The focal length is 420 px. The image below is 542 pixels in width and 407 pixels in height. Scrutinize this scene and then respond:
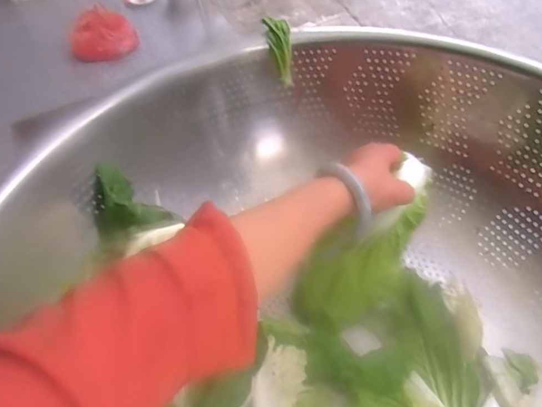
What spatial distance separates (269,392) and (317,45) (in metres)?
0.396

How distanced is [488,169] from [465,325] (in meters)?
0.212

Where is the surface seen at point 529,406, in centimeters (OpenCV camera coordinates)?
(24.0, 18.9, 39.4)

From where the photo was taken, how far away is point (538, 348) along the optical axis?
17.67 inches

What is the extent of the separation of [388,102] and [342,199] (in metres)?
0.246

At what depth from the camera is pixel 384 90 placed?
1.798 feet

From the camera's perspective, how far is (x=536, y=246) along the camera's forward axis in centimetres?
49.4

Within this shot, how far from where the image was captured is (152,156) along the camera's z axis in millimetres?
510

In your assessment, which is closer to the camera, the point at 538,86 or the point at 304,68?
the point at 538,86

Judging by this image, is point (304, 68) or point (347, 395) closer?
point (347, 395)

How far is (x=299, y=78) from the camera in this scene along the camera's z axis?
54.5 cm

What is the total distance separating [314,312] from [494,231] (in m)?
0.249

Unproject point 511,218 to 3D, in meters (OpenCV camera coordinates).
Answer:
(0.291, 0.018, 0.511)

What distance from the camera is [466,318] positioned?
420 millimetres

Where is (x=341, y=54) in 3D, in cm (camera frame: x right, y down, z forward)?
(8.8, -18.7, 52.8)

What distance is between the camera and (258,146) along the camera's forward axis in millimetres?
576

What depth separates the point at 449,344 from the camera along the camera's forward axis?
43.4 cm

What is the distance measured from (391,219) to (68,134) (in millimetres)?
356

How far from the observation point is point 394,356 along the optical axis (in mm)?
432

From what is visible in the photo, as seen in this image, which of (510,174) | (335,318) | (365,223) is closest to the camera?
(365,223)

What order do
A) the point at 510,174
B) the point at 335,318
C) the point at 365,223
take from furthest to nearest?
the point at 510,174, the point at 335,318, the point at 365,223

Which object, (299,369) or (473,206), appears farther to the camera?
(473,206)

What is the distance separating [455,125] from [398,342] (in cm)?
28.0
